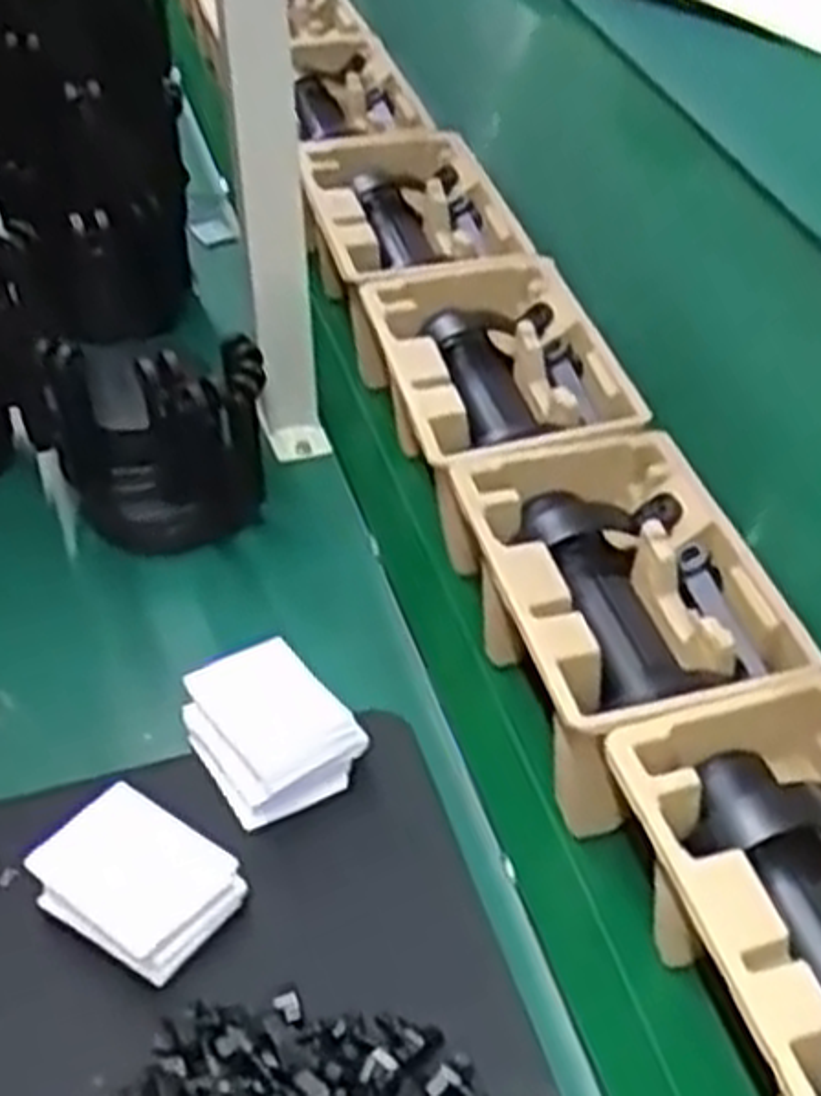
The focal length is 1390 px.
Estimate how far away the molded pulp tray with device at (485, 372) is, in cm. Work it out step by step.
Edges: (359, 371), (595, 326)
Actual span ≈ 16.8 cm
Span in the image = √((595 - 359)² + (371 - 326)²) = 240 px
Depth = focal length × actual span / span in the image = 1390 × 16.8 / 240 = 97.3 cm
